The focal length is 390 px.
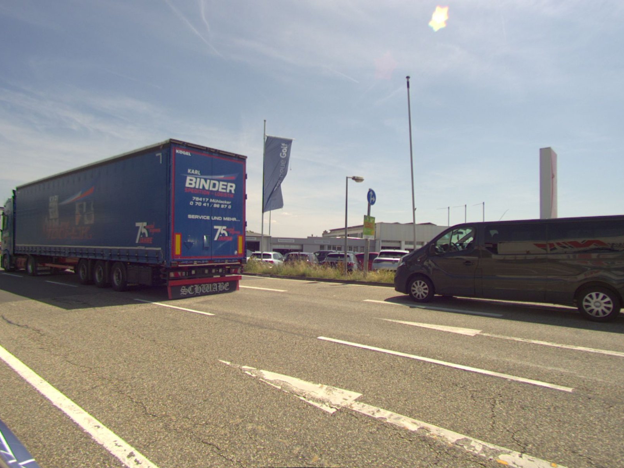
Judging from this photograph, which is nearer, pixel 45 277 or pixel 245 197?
pixel 245 197

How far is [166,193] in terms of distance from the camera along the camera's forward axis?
9.70 metres

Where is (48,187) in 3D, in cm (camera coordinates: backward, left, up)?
(-1526, 1048, 180)

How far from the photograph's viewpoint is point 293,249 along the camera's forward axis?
55.7 ft

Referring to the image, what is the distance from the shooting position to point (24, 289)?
10722mm

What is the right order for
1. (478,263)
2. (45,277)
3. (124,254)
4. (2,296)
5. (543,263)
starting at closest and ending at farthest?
(543,263), (478,263), (2,296), (124,254), (45,277)

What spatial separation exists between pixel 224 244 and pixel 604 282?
8.27 m

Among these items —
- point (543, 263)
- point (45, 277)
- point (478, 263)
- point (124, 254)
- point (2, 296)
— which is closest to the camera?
point (543, 263)

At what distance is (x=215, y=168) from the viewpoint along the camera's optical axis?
10131 mm

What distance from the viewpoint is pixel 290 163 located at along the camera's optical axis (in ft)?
66.5

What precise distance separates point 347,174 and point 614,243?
31.5 ft

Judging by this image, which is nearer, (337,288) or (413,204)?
(337,288)

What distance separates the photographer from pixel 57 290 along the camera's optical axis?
10.4m

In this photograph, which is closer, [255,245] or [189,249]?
[189,249]

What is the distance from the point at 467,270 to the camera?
28.7 ft

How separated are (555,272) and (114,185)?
11.5 metres

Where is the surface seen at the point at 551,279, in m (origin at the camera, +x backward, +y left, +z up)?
(-7.66, -4.66, -0.87)

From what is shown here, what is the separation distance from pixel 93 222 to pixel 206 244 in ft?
17.1

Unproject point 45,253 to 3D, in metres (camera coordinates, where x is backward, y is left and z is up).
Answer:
(-16.44, 11.41, -0.81)

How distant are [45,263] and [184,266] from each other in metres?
9.79

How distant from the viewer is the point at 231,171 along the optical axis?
34.6 ft

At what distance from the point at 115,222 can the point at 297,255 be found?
7616 mm

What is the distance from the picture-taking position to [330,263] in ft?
51.5
